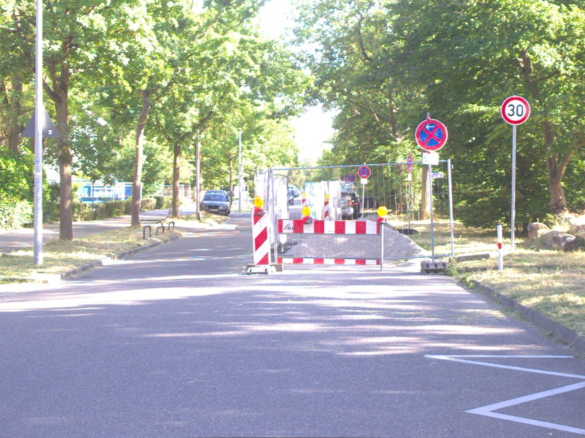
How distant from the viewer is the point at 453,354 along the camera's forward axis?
11898 mm

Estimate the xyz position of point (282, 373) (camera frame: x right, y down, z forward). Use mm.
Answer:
(-84, 1305, 10612)

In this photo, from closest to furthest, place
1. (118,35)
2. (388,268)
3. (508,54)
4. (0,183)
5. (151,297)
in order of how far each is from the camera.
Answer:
(151,297), (388,268), (508,54), (118,35), (0,183)

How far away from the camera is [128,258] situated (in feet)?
102

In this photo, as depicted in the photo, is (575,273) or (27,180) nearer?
(575,273)

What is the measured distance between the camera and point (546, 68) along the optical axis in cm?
3422

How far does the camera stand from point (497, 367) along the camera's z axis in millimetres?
10996

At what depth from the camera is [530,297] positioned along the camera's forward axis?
16221mm

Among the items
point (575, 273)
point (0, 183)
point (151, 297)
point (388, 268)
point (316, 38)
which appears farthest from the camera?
point (316, 38)

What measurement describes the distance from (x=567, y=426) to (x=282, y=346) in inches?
172

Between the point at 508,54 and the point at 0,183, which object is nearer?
the point at 508,54

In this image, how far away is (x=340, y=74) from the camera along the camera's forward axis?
6304 cm

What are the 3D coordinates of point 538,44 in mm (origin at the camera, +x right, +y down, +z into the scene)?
(6956, -4919, 35564)

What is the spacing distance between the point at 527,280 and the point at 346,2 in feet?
111

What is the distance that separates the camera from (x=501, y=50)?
29793mm

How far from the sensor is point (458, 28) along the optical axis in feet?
103

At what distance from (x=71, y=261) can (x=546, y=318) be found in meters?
14.2

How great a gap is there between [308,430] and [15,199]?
39.7m

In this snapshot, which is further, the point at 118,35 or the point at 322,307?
the point at 118,35

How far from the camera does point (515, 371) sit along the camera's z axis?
10746 mm

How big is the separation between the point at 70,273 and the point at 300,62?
4084 centimetres

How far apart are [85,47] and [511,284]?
17.2m

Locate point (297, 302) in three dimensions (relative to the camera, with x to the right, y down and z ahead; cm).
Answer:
(6, 114, 1734)
